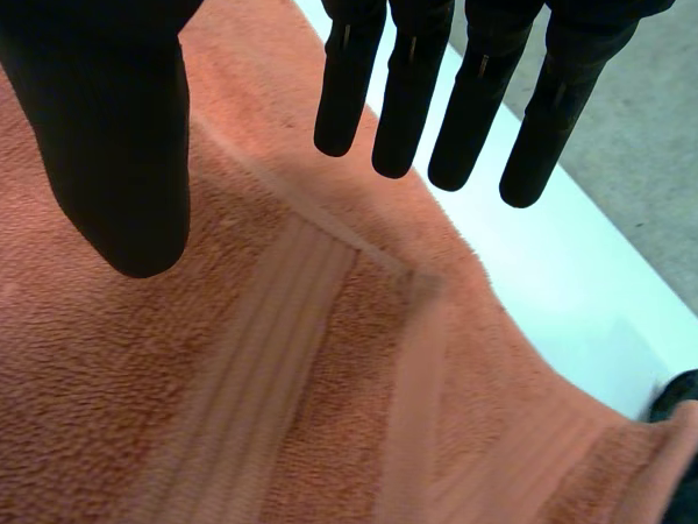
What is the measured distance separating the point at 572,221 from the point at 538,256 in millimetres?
123

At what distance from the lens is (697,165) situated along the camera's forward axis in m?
0.436

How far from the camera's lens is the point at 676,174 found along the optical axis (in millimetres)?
447

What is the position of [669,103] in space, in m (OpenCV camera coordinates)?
(0.308, -0.153, 0.435)

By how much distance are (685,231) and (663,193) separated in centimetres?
4.3

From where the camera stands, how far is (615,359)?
11.33 inches

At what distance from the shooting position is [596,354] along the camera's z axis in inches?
10.85

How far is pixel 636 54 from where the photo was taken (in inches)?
17.30

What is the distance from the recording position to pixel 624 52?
0.445 m

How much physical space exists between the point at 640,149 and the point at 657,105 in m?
0.043

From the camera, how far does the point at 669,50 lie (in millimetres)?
423

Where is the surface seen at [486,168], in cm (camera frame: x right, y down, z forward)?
(11.3, -7.7, 37.6)

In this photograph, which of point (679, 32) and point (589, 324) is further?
point (679, 32)

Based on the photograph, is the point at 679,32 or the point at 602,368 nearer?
the point at 602,368

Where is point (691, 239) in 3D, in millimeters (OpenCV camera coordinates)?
(342, -23, 454)

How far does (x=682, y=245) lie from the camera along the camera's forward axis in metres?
0.459

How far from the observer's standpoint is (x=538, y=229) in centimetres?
35.3

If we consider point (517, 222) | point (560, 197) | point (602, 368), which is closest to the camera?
point (602, 368)

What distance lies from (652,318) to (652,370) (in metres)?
0.083

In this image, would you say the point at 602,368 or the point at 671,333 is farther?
the point at 671,333

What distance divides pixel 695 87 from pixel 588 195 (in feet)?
0.434

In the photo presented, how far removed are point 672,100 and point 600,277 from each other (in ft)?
0.693

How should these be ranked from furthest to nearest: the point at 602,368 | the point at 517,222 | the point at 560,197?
the point at 560,197
the point at 517,222
the point at 602,368
